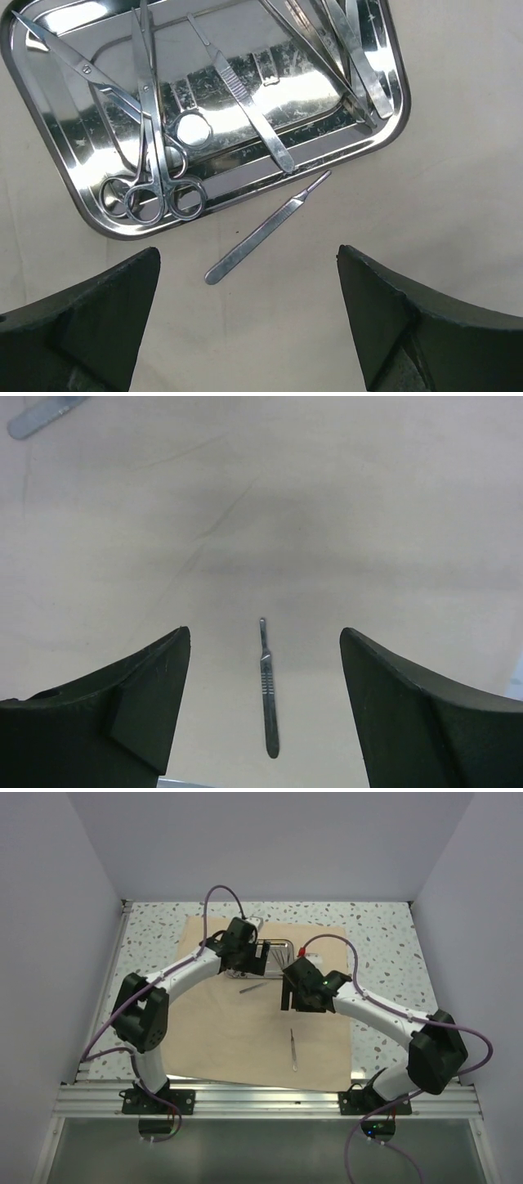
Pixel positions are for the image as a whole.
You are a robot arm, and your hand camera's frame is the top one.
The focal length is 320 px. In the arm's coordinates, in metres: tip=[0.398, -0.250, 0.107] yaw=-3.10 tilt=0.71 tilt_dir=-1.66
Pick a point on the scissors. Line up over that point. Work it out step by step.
Scissors: at (149, 114)
Going straight down, the gripper lands at: (240, 215)
Offset right in the image ≈ -0.061 m
Offset up in the image ≈ 0.071 m
Image right, in the arm's axes = (cos(yaw), sin(yaw)) = (cos(-3.10), sin(-3.10)) = (-0.999, -0.042)
Image up, in the arm's axes = (-sin(yaw), cos(yaw)) = (0.042, -0.999)
Move = offset right × image right + offset up × image up = -0.061 × (-0.999, -0.042) + 0.071 × (0.042, -0.999) = (0.064, -0.068) m
New position = tip + move = (0.398, -0.250) + (0.064, -0.068) = (0.462, -0.318) m
Length of the move = √(0.064² + (-0.068)²) = 0.093 m
Lined up already (within 0.02 m)? 0.093 ≥ 0.02, so no
